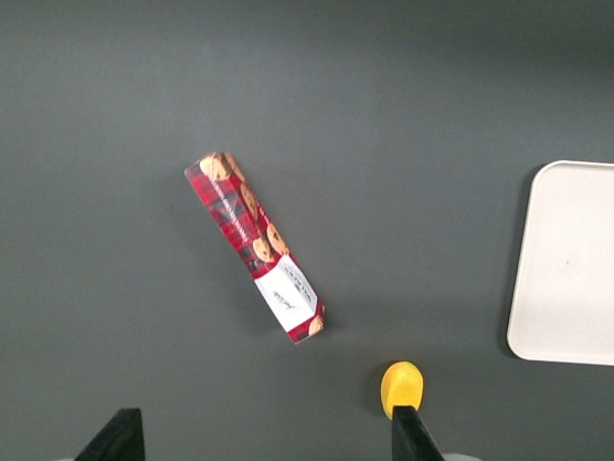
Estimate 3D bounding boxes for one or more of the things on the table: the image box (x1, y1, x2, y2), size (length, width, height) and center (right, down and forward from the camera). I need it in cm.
1. red plaid cookie box: [184, 153, 325, 343], [23.2, 5.0, 8.8], [-5.4, 1.7, 52.1] cm

